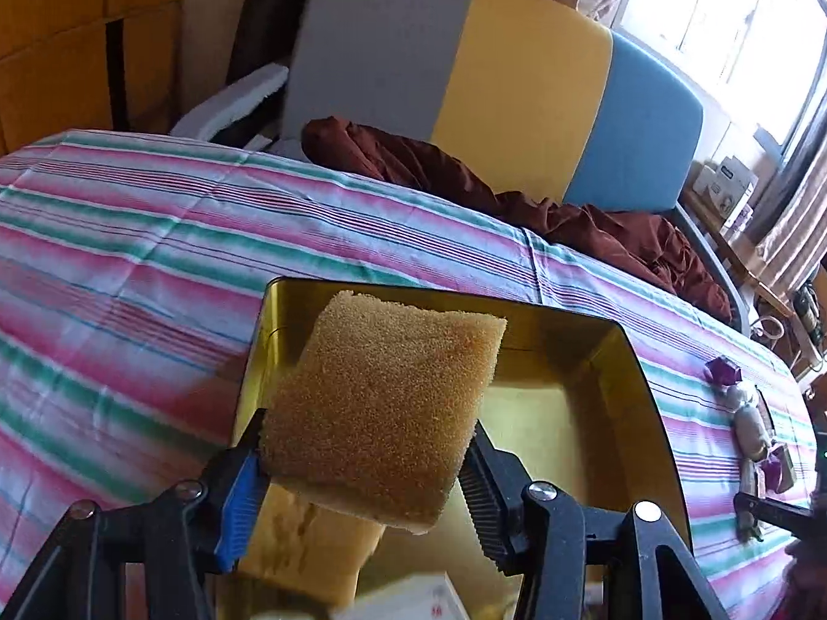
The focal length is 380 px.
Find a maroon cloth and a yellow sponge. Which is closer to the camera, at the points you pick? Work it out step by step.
Maroon cloth: pixel (640, 243), depth ≈ 52.7 cm
Yellow sponge: pixel (370, 423), depth ≈ 9.6 cm
Comparison: 9.6 < 52.7
Closer to the camera: yellow sponge
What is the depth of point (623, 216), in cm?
57.3
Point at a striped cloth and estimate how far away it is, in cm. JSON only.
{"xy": [66, 312], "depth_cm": 23.8}
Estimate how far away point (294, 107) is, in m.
0.825
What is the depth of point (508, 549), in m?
0.062
